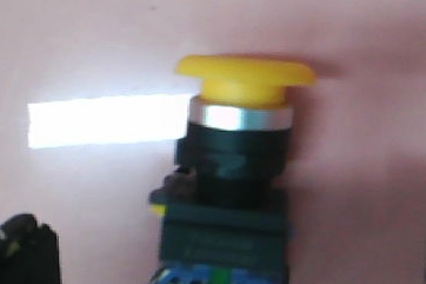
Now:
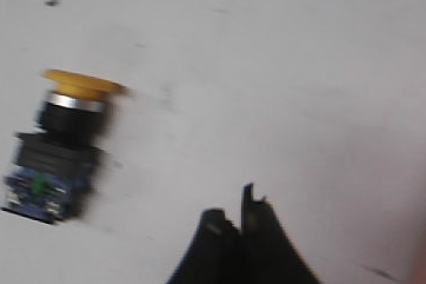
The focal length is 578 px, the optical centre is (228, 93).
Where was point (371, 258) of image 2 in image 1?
out of view
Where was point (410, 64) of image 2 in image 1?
out of view
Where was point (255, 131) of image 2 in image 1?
out of view
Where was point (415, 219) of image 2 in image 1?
out of view
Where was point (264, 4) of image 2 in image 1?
out of view
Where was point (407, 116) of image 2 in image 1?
out of view
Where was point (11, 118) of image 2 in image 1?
out of view
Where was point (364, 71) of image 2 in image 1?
out of view
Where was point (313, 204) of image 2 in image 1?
out of view
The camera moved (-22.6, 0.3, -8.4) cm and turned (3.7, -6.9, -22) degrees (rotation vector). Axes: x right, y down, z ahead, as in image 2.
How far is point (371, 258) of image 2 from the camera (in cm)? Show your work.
In image 1: out of view, so can't triangulate
Estimated depth ≈ 28.5 cm
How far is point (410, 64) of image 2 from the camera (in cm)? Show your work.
In image 1: out of view, so can't triangulate
Estimated depth ≈ 28.9 cm
